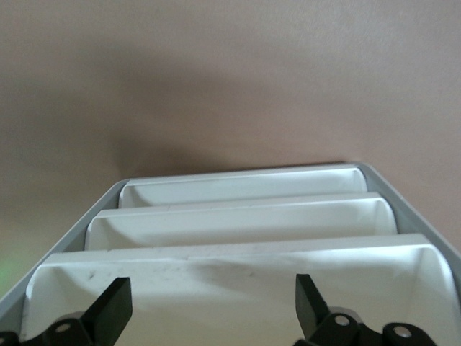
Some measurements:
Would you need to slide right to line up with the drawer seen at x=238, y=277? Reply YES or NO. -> YES
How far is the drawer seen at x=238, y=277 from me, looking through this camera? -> Maybe 17.5 cm.
